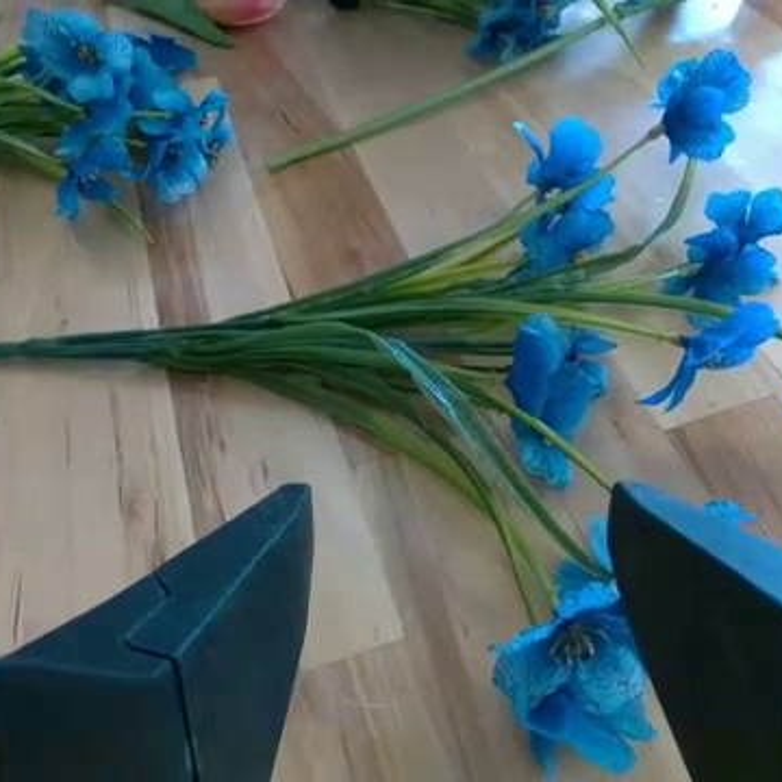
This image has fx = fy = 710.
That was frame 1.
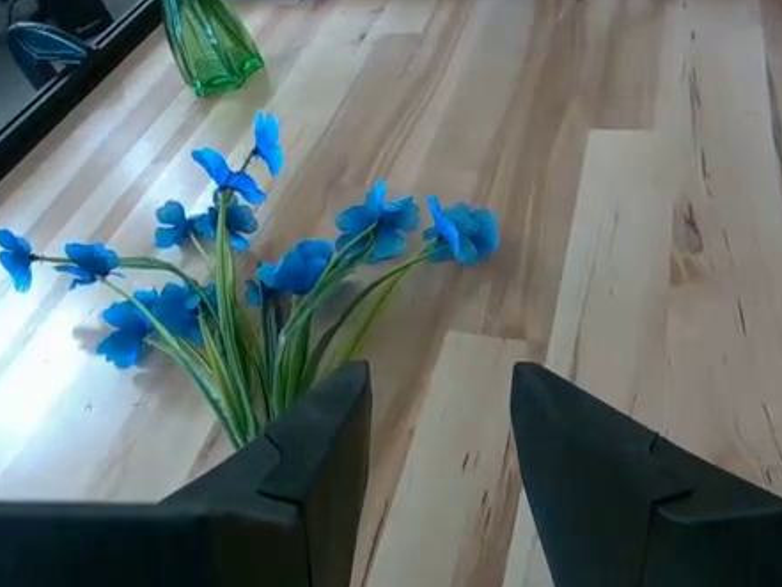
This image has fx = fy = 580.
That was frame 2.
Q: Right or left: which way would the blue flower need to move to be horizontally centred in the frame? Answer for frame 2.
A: right
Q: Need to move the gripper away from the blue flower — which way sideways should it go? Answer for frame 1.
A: left
